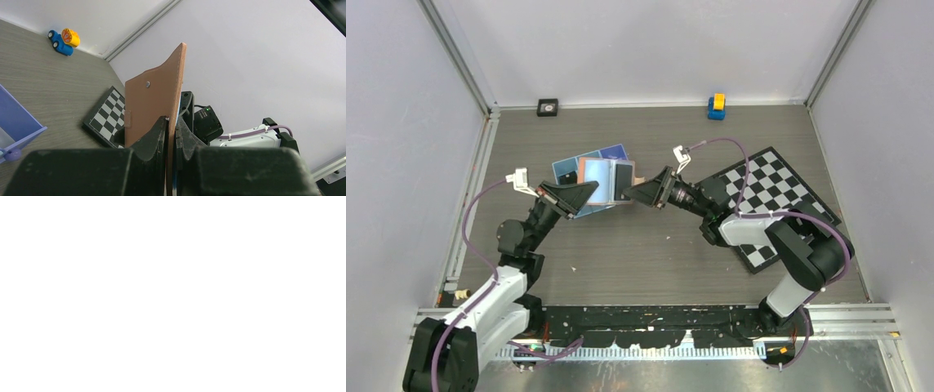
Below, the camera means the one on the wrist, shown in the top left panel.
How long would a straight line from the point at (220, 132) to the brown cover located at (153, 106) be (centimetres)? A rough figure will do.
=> 26 centimetres
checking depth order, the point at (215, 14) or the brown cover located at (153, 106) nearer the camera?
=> The brown cover located at (153, 106)
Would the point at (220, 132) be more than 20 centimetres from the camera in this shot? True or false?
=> True
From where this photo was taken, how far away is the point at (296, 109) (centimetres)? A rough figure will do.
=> 76 centimetres
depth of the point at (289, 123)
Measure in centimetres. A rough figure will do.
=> 76 centimetres
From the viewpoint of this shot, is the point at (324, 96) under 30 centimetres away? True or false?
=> False
